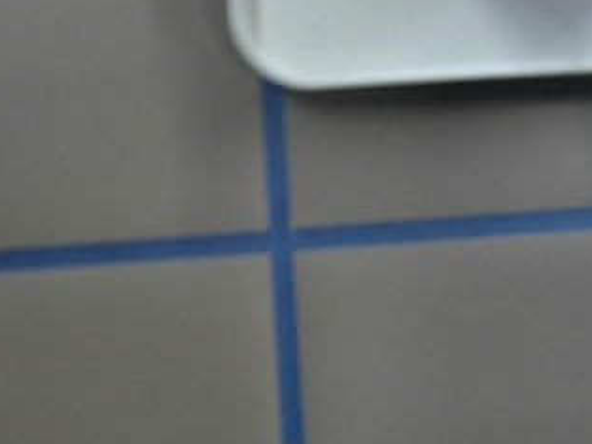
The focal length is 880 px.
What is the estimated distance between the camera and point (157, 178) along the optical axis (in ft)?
1.23

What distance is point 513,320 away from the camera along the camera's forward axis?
37.6 cm

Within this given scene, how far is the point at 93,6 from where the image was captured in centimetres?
38.0

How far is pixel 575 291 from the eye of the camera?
0.38 m

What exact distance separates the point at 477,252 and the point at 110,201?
0.16 m

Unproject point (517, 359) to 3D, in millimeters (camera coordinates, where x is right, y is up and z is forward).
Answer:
(94, -58, 375)

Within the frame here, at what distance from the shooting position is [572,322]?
1.234 feet

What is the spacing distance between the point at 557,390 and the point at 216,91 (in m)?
0.19

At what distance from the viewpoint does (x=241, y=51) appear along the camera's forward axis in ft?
1.24

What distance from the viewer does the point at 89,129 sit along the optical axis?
14.84 inches

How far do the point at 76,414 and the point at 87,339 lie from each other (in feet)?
0.10

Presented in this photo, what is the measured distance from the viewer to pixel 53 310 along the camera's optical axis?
37.2 cm

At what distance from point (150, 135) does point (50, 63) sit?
0.05 meters

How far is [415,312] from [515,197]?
0.216ft

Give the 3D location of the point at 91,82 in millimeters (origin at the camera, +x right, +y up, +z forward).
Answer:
(-88, 60, 378)

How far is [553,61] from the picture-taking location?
0.38 meters

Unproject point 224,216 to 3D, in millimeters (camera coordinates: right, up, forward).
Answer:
(-31, 2, 376)

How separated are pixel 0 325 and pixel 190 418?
0.09m
